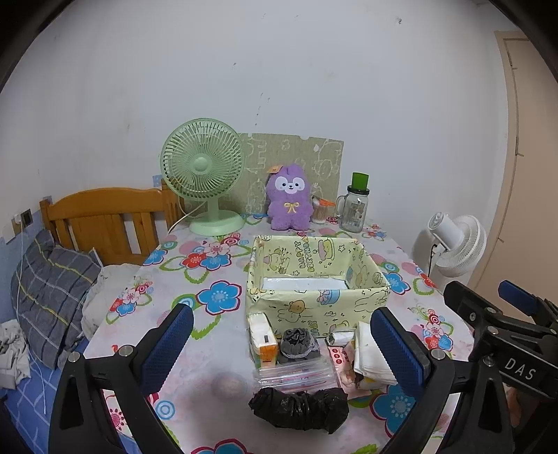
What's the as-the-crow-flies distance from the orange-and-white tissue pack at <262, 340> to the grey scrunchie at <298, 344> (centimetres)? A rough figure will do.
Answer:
5
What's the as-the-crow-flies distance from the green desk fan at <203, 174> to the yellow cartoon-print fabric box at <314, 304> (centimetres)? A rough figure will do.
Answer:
39
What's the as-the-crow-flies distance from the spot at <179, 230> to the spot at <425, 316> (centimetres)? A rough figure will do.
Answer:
68
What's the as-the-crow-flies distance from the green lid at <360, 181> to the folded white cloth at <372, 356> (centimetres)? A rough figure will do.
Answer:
52
